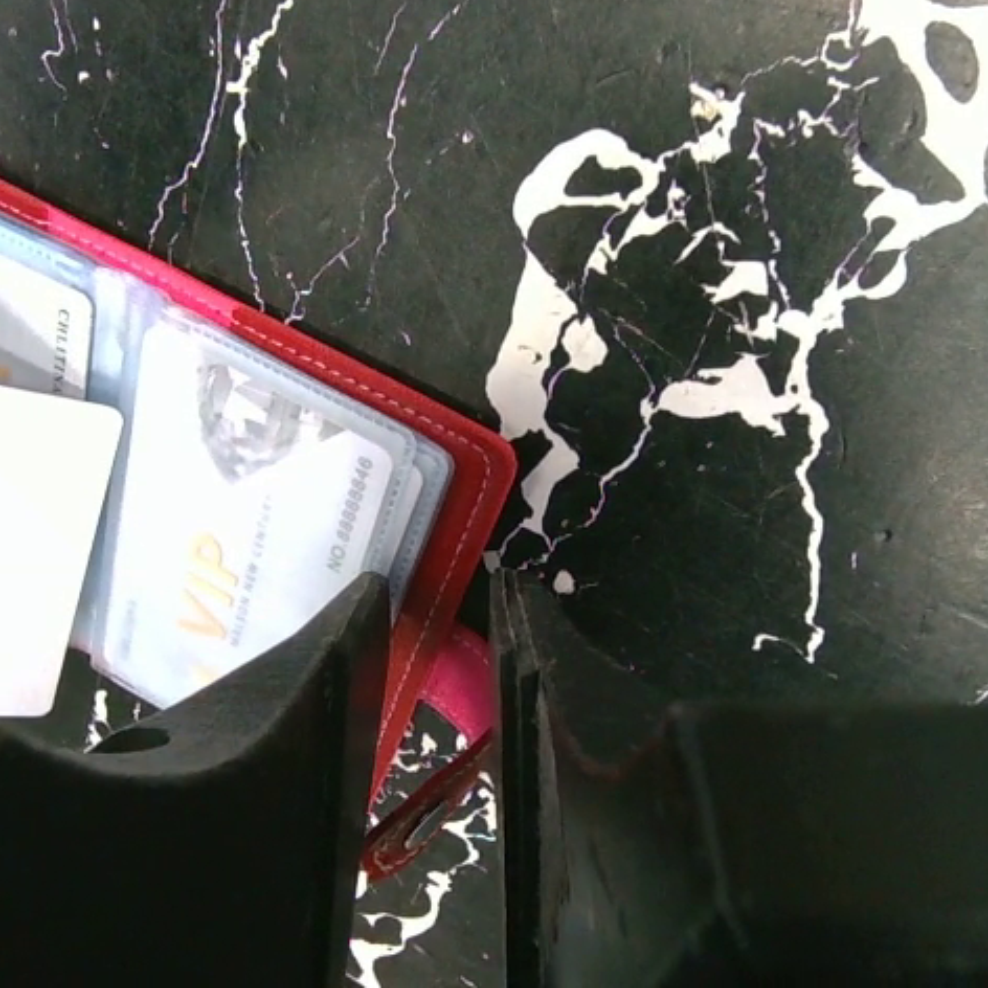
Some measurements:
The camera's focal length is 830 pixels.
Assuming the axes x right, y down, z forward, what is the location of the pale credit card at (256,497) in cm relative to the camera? (-4.2, 0.1, 15.3)
